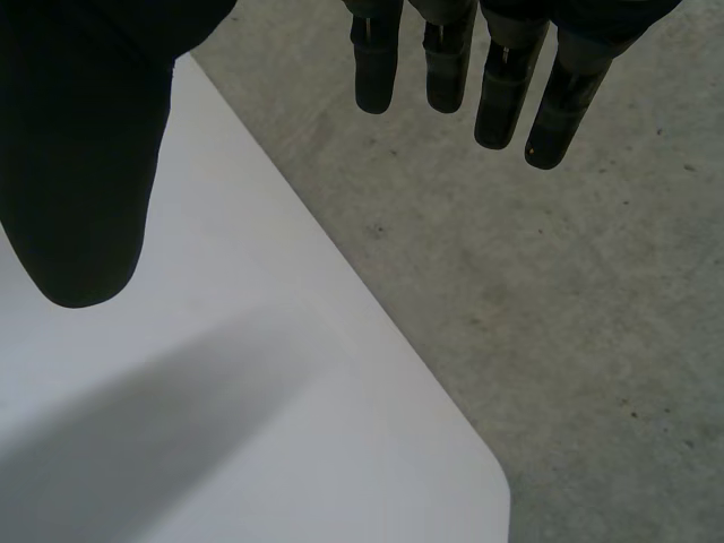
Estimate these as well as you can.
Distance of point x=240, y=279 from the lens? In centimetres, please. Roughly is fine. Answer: 49 cm
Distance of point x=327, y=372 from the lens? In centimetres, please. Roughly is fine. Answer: 50 cm
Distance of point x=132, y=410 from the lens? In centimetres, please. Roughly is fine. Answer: 31 cm
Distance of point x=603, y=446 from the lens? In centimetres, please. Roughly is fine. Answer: 64 cm
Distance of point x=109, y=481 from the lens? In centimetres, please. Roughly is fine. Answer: 27 cm
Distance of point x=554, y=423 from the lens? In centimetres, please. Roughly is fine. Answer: 66 cm
